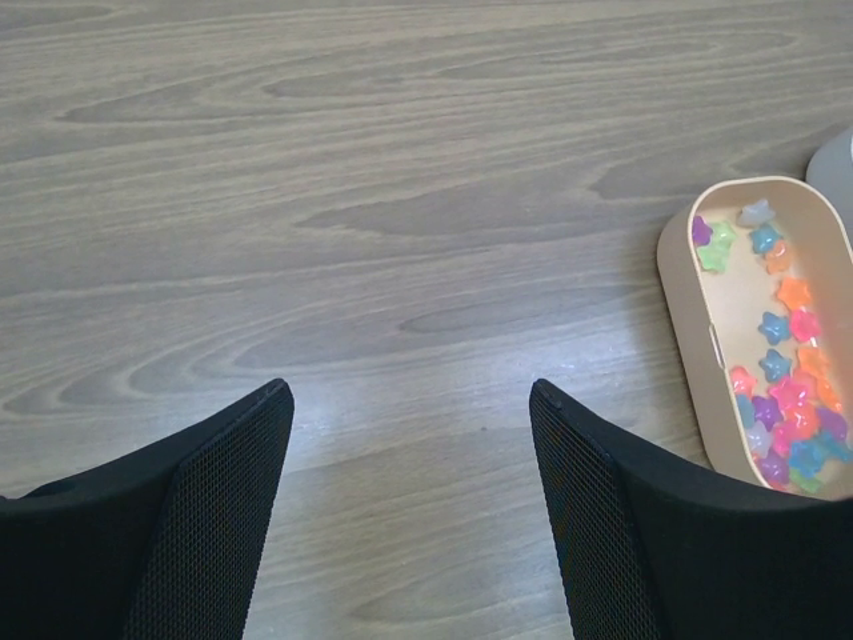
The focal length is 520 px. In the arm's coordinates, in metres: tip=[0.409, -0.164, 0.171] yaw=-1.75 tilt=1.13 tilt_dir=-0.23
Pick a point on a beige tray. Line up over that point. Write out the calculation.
Beige tray: pixel (721, 300)
Going straight down, the gripper lands at: (386, 425)
Error right in the image: about 0.210 m
Error up in the image: about 0.079 m
Image right, in the arm's axes = (cos(yaw), sin(yaw)) = (cos(-1.75), sin(-1.75)) = (-0.178, -0.984)
Image up, in the arm's axes = (-sin(yaw), cos(yaw)) = (0.984, -0.178)
Move = error right * image right + error up * image up = 0.210 * (-0.178, -0.984) + 0.079 * (0.984, -0.178) = (0.040, -0.221) m
Goal = tip + move = (0.409, -0.164) + (0.040, -0.221) = (0.449, -0.385) m
Distance to move = sqrt(0.040^2 + (-0.221)^2) = 0.225 m
Lined up before the move (within 0.02 m)? 0.225 >= 0.02, so no
